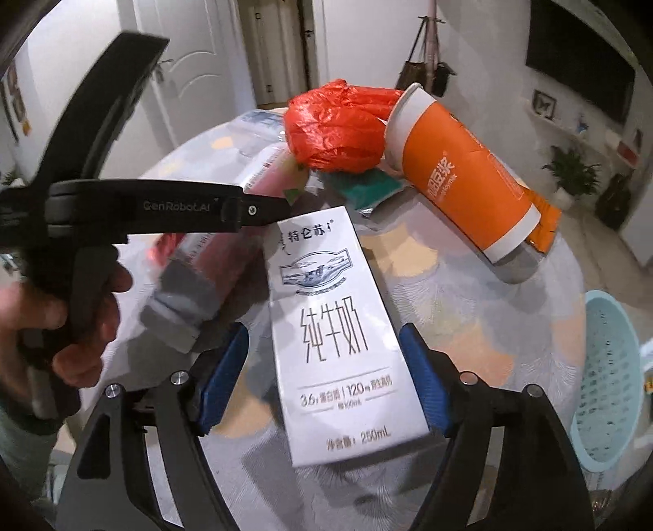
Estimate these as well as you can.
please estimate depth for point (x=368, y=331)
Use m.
0.101 m
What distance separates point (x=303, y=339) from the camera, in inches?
4.1 in
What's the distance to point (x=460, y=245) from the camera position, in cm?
16.8 cm
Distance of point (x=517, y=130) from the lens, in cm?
115.5 cm
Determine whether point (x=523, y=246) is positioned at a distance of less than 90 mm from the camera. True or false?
False
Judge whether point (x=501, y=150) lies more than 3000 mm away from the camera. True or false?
False
